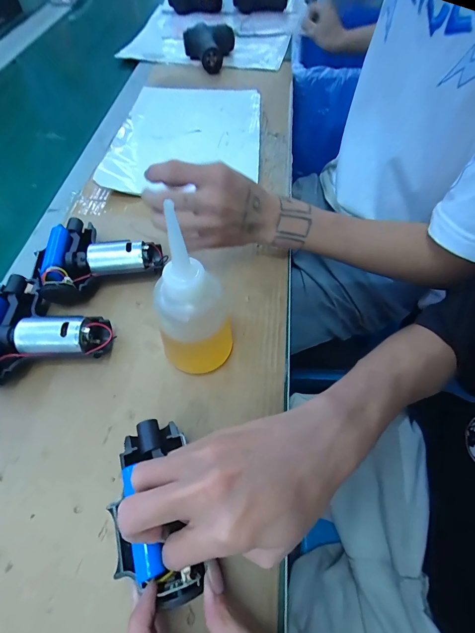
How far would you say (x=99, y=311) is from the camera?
0.334 meters

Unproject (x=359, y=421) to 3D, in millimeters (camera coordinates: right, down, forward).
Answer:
(81, 70, 199)

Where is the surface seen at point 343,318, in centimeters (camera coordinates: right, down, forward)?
(19.0, 0.4, 53.7)

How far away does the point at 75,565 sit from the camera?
8.53 inches

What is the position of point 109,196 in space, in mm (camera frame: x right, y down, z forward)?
(-177, -166, 414)

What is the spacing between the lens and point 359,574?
0.351 meters

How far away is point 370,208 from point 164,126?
360 mm

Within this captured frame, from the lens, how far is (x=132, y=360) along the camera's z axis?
296mm

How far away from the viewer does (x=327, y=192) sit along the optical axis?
0.559m

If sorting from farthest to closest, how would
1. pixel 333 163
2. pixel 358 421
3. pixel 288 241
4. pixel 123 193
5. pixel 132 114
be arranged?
pixel 333 163
pixel 132 114
pixel 123 193
pixel 288 241
pixel 358 421

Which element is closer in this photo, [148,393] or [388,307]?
[148,393]

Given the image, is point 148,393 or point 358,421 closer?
point 358,421

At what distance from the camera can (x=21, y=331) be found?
27.4 cm

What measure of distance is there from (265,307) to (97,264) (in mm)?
186

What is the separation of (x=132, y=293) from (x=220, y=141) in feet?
1.078

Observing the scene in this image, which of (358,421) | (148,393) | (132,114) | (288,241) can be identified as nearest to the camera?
(358,421)

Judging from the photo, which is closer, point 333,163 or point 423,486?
point 423,486

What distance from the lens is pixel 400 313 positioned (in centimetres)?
57.0

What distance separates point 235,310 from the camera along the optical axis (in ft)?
1.050

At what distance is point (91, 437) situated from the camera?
0.862 feet

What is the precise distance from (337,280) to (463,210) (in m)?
0.255

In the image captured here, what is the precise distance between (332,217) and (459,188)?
11.8 cm

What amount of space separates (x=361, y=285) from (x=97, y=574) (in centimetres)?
49.6
